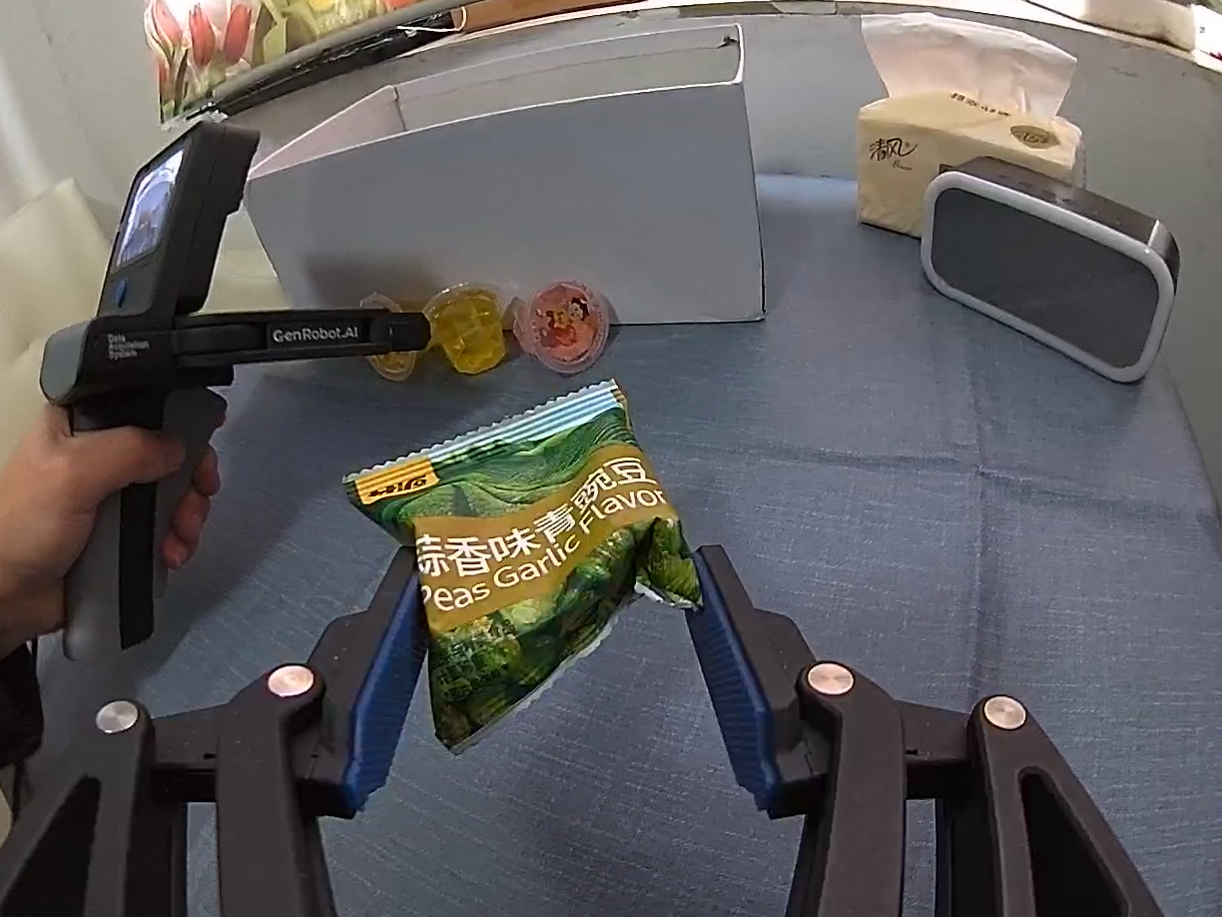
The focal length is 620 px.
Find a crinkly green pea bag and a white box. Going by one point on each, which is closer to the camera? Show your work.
Crinkly green pea bag: at (541, 517), depth ~ 12.1 cm
White box: at (602, 162), depth ~ 25.7 cm
Compare the depths: 12.1 < 25.7
Answer: crinkly green pea bag
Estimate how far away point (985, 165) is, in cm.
23.8
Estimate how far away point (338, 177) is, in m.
0.29
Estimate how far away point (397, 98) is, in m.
0.46
